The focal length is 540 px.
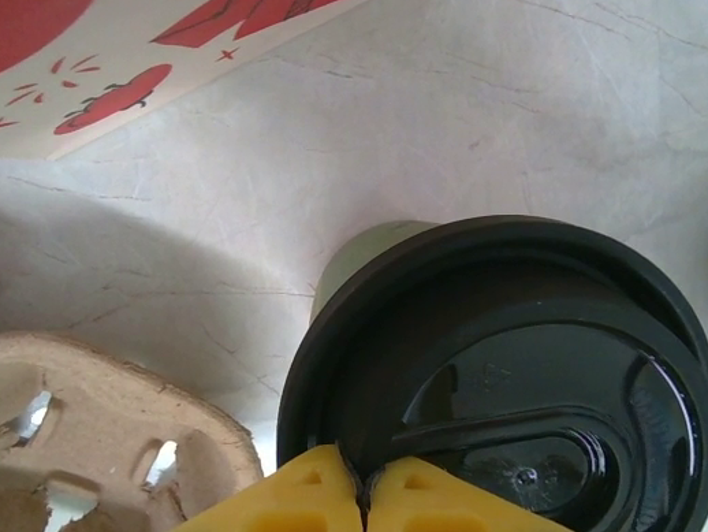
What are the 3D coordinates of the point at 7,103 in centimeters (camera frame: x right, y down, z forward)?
(-7.0, -3.3, 10.9)

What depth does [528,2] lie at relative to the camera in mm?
197

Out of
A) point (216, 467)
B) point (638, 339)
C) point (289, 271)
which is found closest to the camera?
point (638, 339)

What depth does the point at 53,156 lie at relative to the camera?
17.5cm

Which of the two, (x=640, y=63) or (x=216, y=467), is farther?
(x=640, y=63)

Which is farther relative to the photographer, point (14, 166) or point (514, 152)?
point (514, 152)

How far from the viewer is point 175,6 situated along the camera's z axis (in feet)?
0.354

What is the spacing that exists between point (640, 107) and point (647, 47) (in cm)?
2.3

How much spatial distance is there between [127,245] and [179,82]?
5.8 cm

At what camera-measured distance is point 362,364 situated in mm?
86

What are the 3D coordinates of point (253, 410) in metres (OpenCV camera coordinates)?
(-0.039, 0.056, 0.207)

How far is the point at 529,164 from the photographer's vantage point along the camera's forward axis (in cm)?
20.9

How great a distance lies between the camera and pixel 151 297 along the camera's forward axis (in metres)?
0.192

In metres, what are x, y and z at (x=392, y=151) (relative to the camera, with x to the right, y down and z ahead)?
(0.014, -0.042, 0.198)

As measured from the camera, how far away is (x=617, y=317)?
0.082 meters

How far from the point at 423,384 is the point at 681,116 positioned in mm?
201

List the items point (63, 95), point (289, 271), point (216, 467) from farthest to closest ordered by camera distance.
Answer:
point (289, 271), point (216, 467), point (63, 95)

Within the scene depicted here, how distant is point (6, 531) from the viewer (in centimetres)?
17.9

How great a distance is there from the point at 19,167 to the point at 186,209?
0.054 meters

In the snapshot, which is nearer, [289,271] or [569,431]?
[569,431]

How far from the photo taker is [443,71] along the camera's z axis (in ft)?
0.643

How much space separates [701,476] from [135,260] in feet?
0.567

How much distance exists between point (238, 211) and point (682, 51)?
18.5 centimetres
